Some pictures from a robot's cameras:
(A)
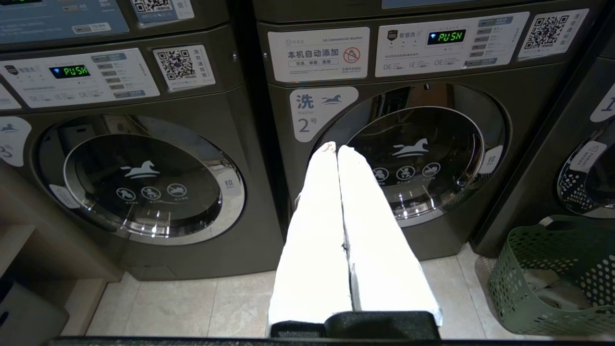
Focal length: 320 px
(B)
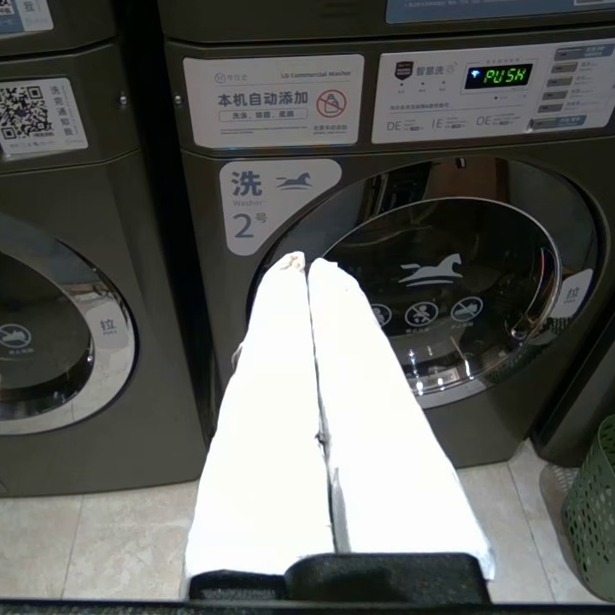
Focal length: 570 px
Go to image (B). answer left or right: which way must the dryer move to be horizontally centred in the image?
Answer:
left
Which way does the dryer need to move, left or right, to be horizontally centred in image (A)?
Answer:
left
